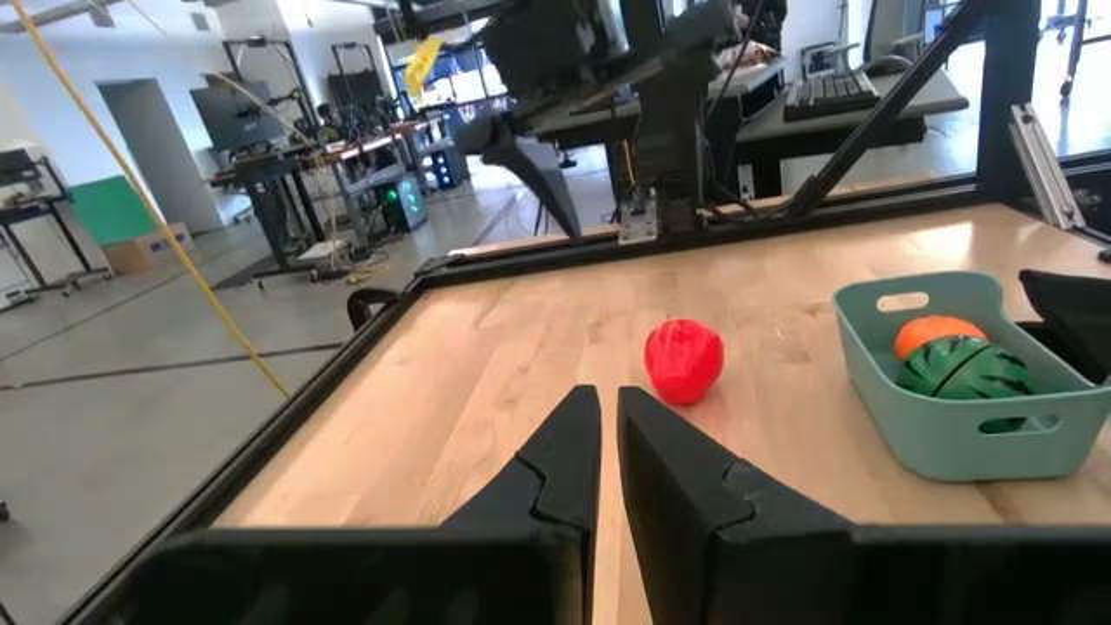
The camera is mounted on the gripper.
The physical width of the red fruit comes out to 6 cm.
The camera is separated from the red fruit by 41 cm.
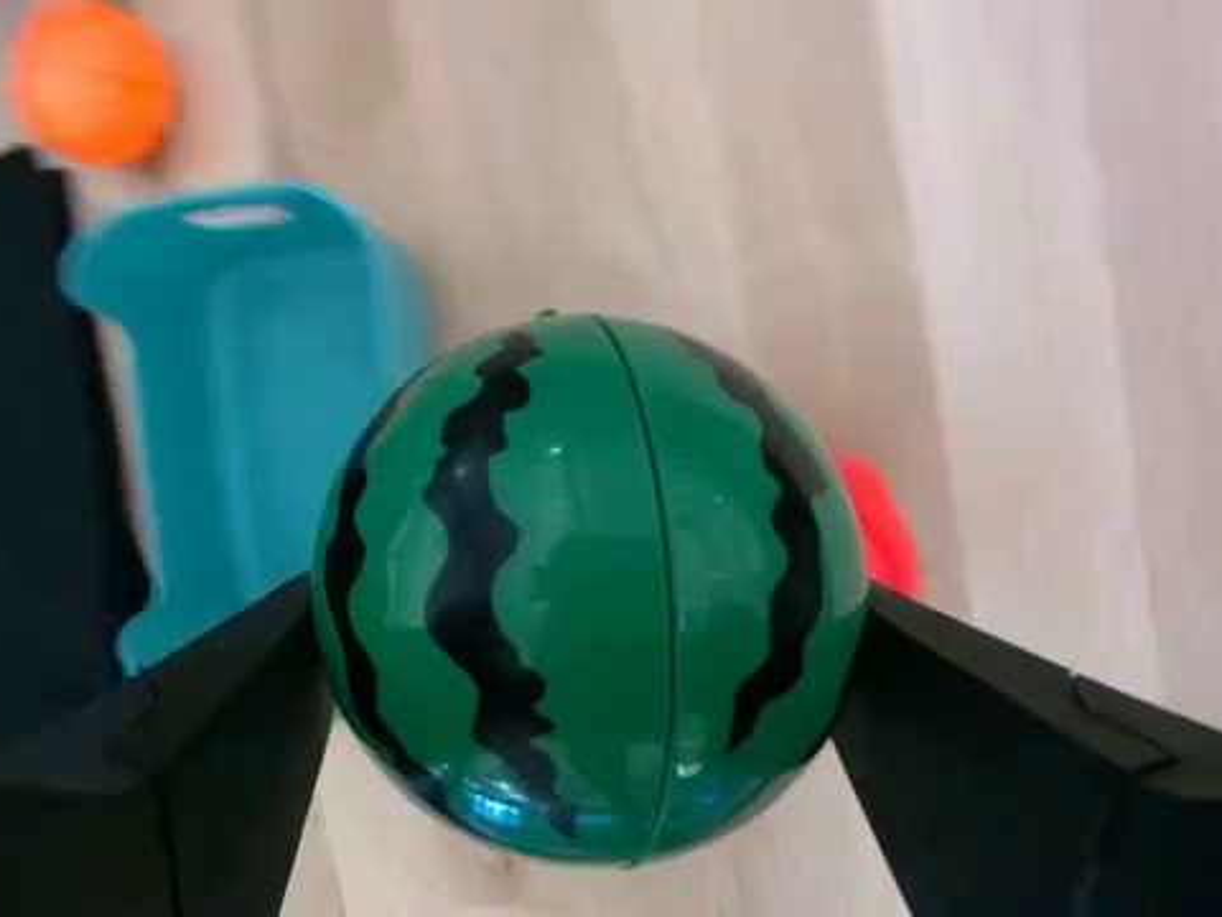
The physical width of the ball @ 594,576 comes out to 5 cm.
The camera is separated from the ball @ 594,576 by 7 cm.
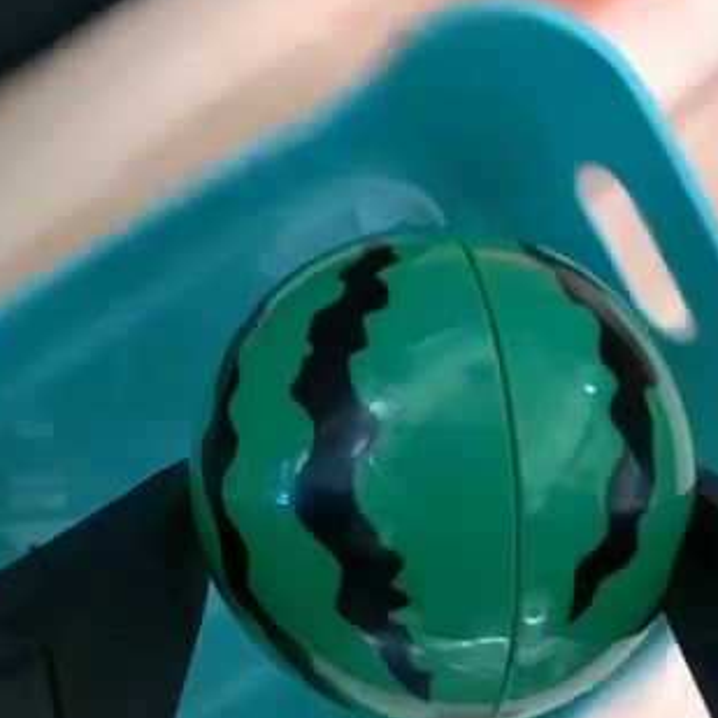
The camera is separated from the ball @ 447,472 by 7 cm.
